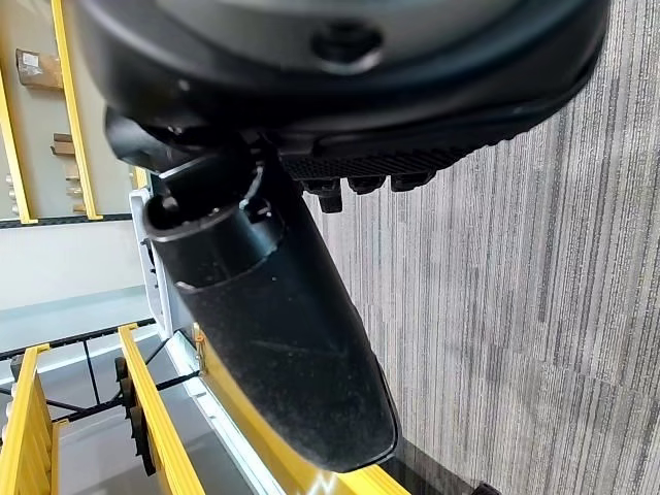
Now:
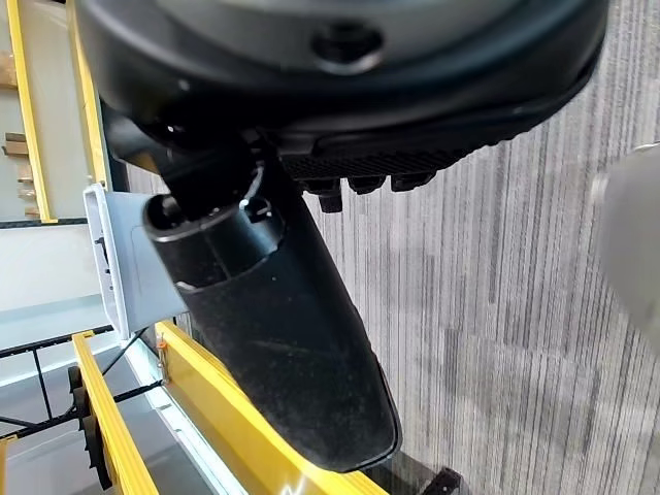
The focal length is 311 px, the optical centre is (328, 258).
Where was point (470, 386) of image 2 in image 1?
[514, 404]
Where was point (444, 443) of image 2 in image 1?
[483, 459]
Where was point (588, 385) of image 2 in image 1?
[645, 414]
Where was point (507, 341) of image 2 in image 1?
[557, 362]
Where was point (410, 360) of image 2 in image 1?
[449, 372]
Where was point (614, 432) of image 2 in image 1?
out of view
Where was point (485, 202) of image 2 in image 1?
[537, 216]
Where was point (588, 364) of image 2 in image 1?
[646, 393]
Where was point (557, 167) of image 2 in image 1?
[622, 183]
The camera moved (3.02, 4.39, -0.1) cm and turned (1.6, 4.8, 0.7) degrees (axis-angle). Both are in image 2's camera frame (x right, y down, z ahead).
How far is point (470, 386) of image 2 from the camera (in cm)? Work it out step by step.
Same point in image 1: (514, 404)
Lens distortion: small
With the camera's turn undone = (514, 404) rotated by (-1.6, -4.8, -0.7) degrees = (484, 406)
Disparity in y = 406 - 386 = 20 px
Pixels from centre = 406 - 258 = 148 px
Depth = (focal length · move down - pixels from centre · move ahead) / disparity = (311 · 4.39 - 148 · (-0.1)) / 20 = (1365.29 - (-14.8)) / 20 = 1380.09 / 20 = 69.0 cm
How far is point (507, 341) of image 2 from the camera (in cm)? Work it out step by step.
Same point in image 1: (557, 362)
Lens distortion: small
With the camera's turn undone = (557, 362) rotated by (-1.6, -4.8, -0.7) degrees = (522, 363)
Disparity in y = 363 - 341 = 22 px
Pixels from centre = 363 - 258 = 105 px
Depth = (focal length · move down - pixels from centre · move ahead) / disparity = (311 · 4.39 - 105 · (-0.1)) / 22 = (1365.29 - (-10.5)) / 22 = 1375.79 / 22 = 62.5 cm
